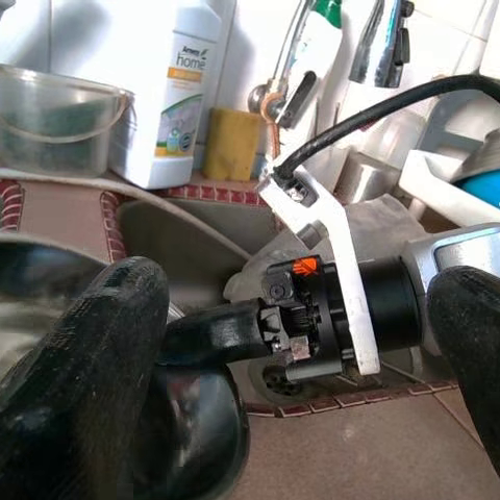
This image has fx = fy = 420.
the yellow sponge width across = 66 millimetres
